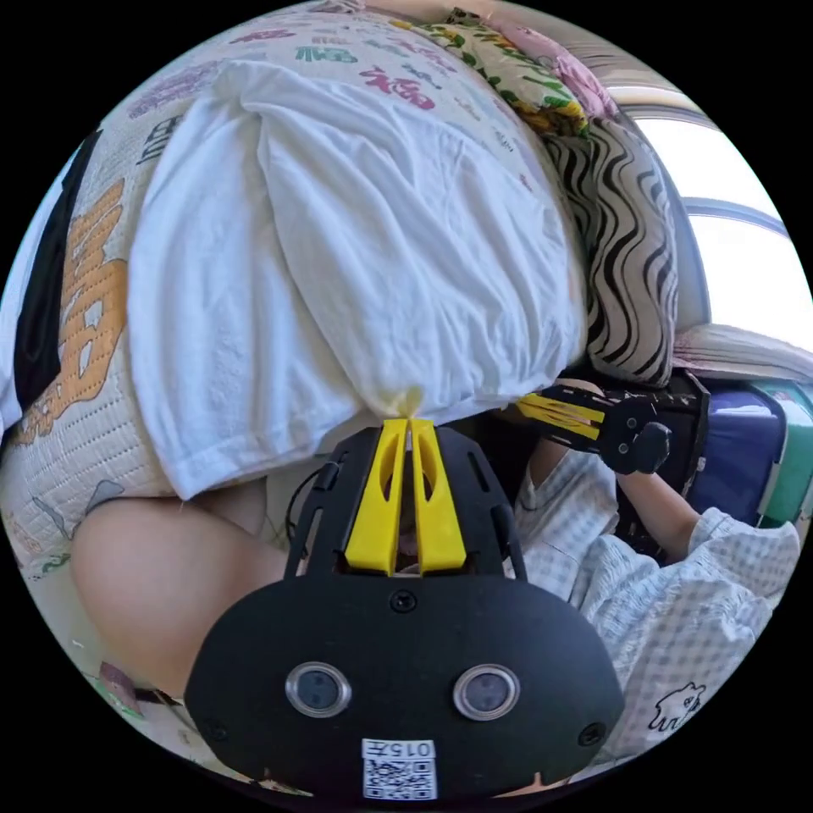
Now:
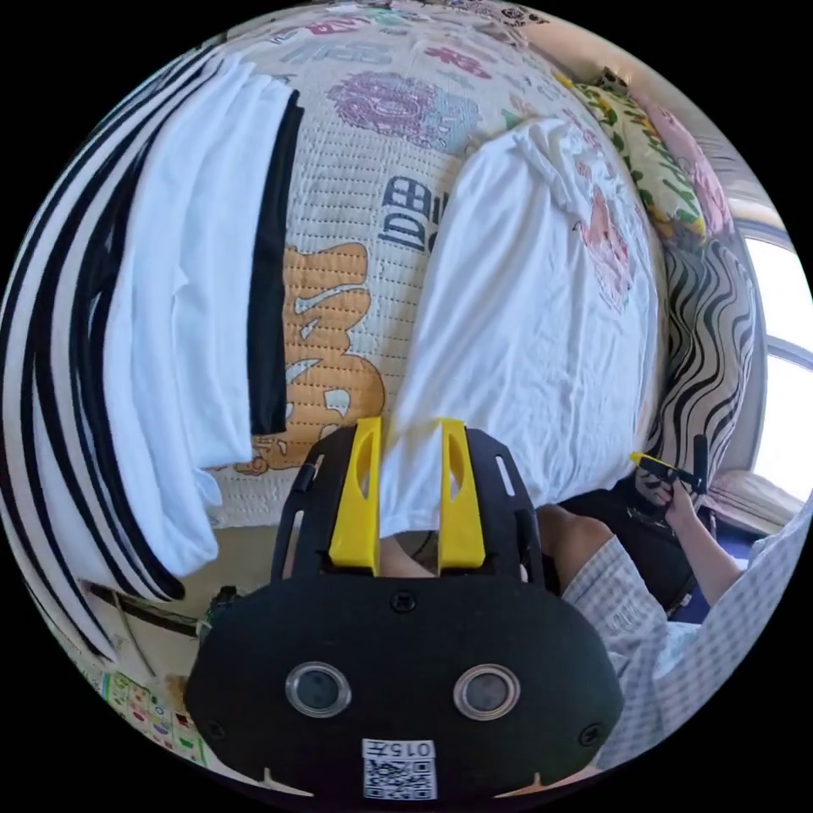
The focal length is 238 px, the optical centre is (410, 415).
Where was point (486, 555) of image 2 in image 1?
on the gripper
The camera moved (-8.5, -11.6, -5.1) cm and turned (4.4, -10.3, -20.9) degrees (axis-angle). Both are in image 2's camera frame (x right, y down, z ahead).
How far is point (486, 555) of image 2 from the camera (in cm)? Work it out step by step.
Same point in image 1: it moves with the camera, so can't triangulate
Estimated depth ≈ 6.2 cm
